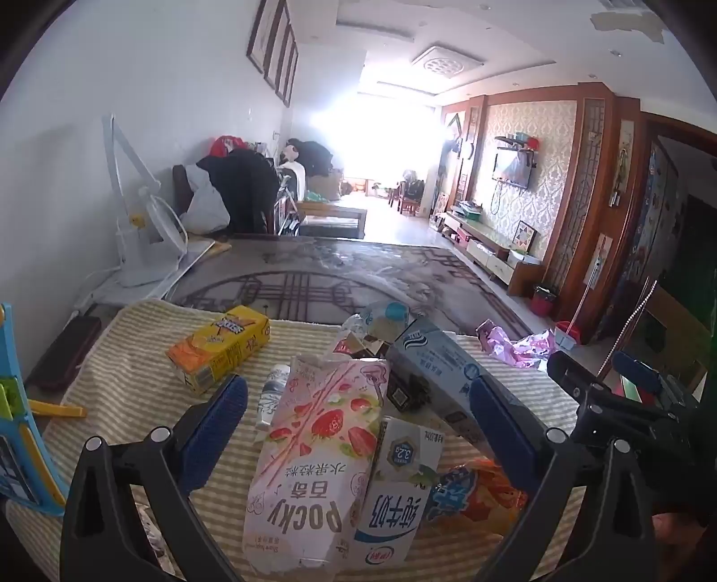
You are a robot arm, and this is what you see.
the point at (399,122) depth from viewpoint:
432 cm.
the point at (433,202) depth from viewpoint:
481 cm.
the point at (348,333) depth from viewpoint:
30 cm.
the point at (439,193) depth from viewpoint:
467 cm.
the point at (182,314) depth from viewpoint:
38 cm.
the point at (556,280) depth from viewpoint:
219 cm.
